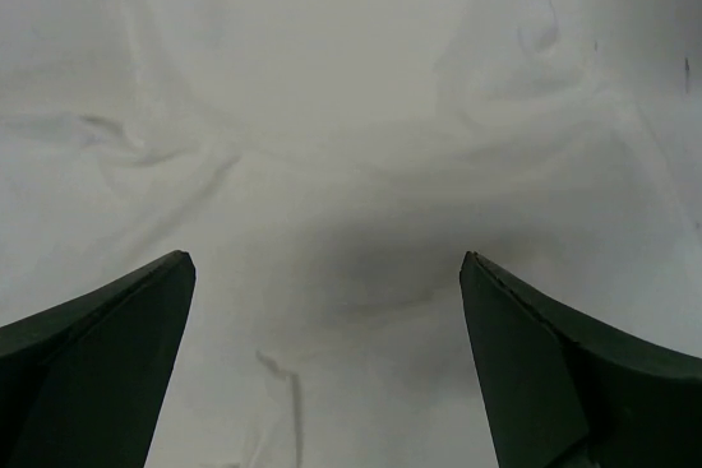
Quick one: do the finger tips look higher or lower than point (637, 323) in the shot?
Higher
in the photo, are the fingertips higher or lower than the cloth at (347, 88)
Lower
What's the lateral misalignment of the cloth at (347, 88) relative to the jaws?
Right 6 millimetres
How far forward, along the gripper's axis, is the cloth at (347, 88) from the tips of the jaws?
111 millimetres
